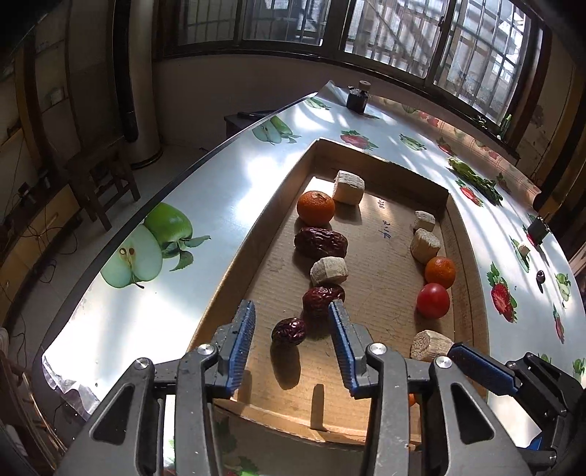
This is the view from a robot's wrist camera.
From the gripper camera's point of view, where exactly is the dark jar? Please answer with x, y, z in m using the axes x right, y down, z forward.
(0.186, -0.414, 0.505)
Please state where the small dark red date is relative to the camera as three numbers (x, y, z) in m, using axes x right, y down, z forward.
(-0.002, 0.049, 0.125)
